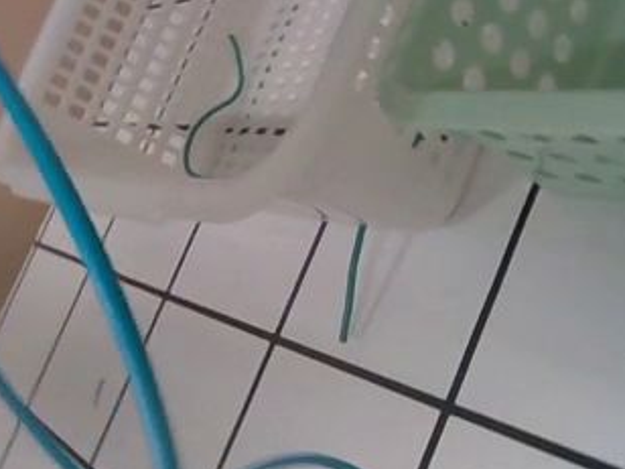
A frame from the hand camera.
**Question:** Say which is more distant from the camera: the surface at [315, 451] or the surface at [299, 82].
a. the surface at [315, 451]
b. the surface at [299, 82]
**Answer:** b

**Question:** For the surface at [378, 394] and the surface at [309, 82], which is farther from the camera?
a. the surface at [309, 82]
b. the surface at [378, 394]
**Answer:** a

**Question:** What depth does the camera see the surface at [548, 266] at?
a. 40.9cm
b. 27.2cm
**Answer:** b

